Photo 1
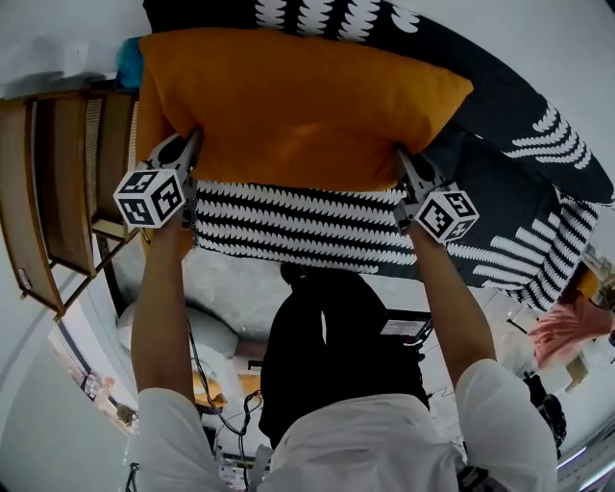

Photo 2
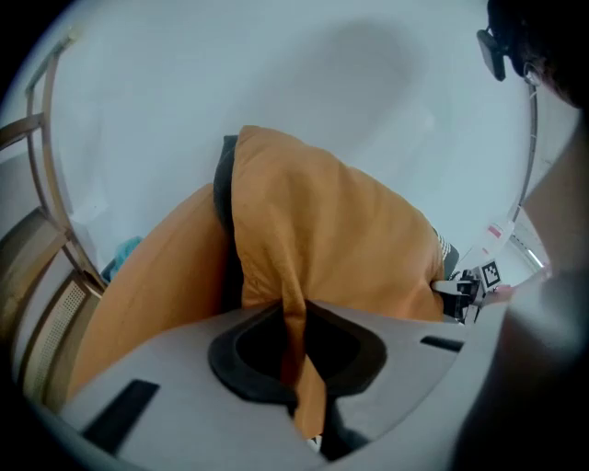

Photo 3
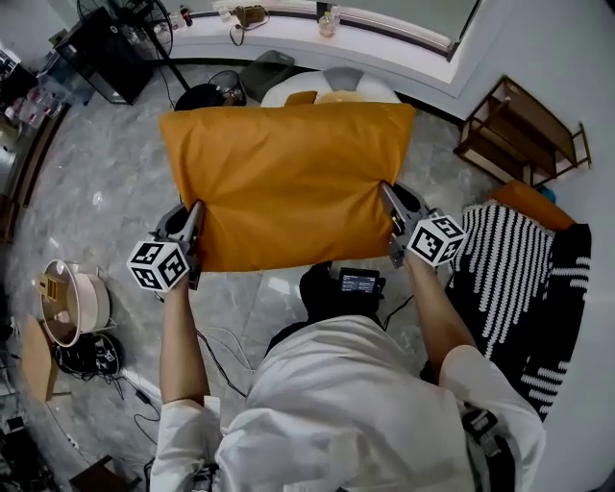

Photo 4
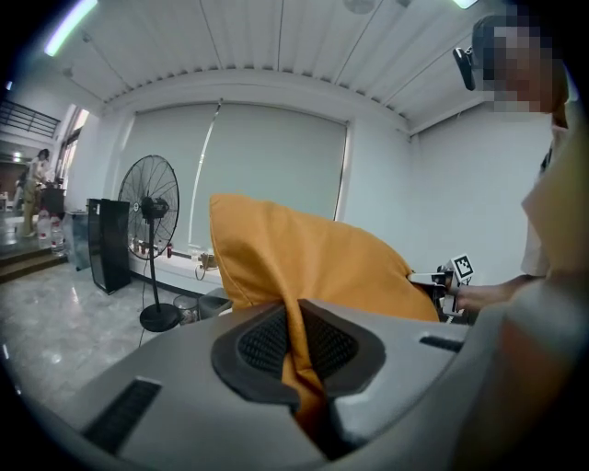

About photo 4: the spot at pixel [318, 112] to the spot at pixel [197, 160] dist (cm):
171.6
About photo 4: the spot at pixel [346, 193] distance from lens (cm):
153.2
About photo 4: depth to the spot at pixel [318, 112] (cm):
152.4
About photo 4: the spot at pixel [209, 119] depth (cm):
138.9
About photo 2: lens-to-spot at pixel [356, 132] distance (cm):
25.3
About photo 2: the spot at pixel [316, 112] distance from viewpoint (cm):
22.6
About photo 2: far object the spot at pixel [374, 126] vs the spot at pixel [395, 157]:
spot at pixel [395, 157]
